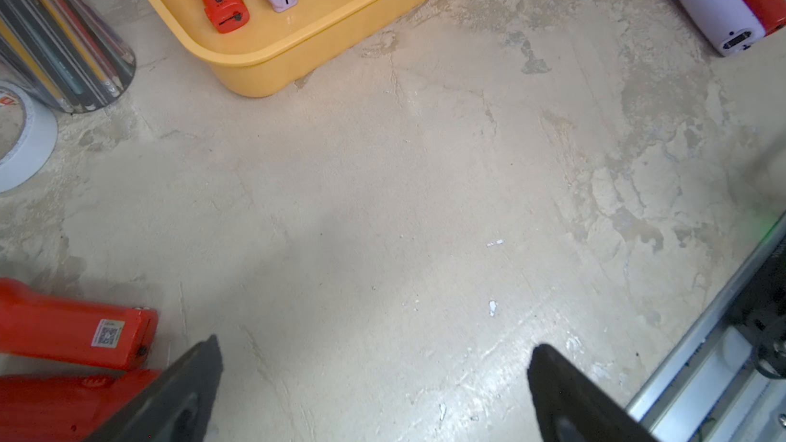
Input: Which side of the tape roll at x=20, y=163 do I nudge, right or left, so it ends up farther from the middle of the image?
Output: Right
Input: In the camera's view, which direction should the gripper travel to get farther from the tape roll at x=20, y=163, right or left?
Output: Right
